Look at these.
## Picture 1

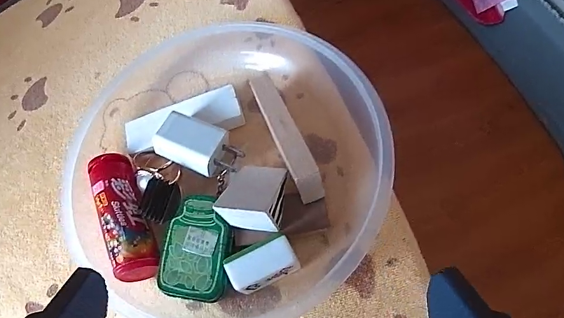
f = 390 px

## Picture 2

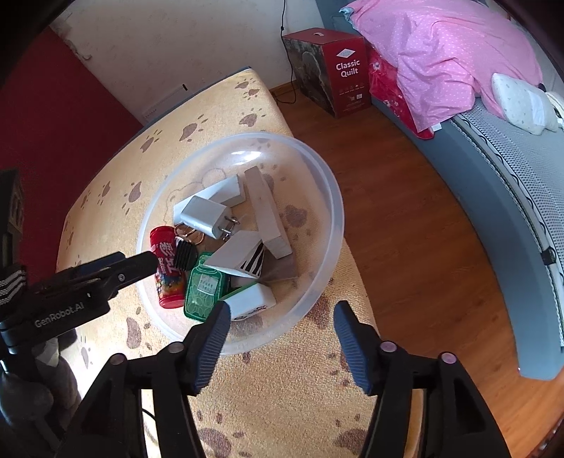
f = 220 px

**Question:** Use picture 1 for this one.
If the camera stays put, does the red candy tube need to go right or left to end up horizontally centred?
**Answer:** Right

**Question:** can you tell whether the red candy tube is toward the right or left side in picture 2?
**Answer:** Left

